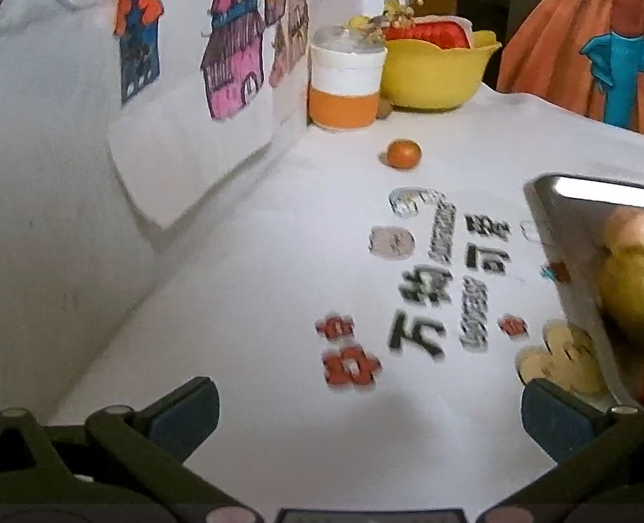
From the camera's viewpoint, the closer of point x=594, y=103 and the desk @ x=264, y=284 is the desk @ x=264, y=284.
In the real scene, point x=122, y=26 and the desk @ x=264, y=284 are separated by 17.5 cm, point to point.
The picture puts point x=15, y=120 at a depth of 16.4 cm.
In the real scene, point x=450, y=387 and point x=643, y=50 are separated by 88.9 cm, point to point.
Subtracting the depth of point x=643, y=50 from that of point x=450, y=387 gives -48.2 cm.
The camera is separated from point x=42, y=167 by 18.6 cm.
